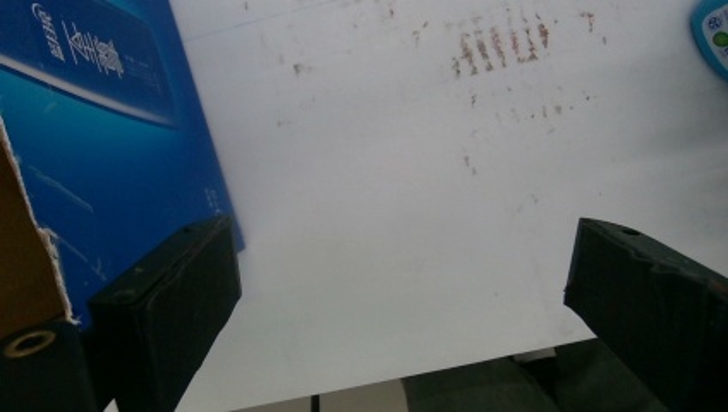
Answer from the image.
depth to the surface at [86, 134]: 158 millimetres
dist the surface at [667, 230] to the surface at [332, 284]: 263 millimetres
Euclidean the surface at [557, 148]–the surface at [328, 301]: 212 millimetres
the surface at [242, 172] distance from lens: 288 millimetres
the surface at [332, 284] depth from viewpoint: 298 millimetres
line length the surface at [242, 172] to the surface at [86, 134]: 133 millimetres
